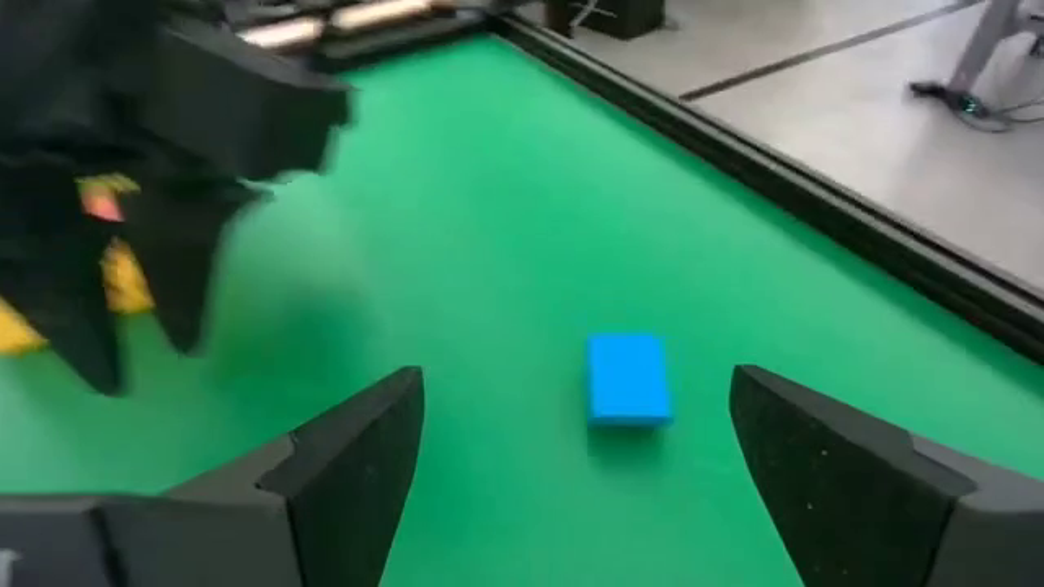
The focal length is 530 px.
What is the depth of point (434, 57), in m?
0.483
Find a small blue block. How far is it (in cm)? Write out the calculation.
Pixel: (628, 379)
Edge pixels: (586, 380), (666, 380)
Apparent size = 666 − 586 = 80 px
Actual size ≈ 3.0 cm
Depth = focal length × actual size / apparent size = 530 × 3.0 / 80 = 19.9 cm
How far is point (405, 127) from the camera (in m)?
0.396
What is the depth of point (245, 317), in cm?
27.0
